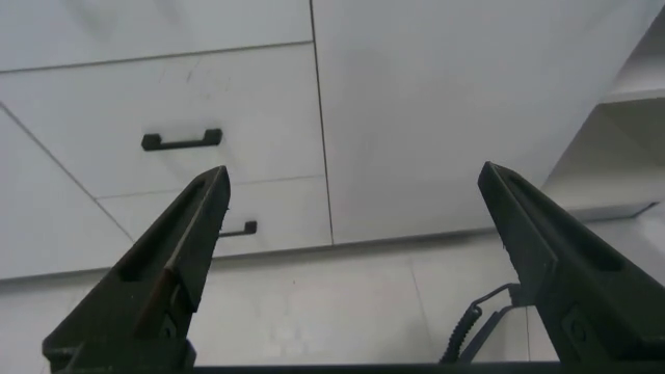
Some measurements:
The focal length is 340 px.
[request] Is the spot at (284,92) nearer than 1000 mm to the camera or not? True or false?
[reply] True
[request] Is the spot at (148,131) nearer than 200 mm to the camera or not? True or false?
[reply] False
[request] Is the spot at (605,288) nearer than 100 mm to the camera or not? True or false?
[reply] True
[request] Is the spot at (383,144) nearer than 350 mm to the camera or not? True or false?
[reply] False
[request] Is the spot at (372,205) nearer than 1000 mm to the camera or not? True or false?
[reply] True
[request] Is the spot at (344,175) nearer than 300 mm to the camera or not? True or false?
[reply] False
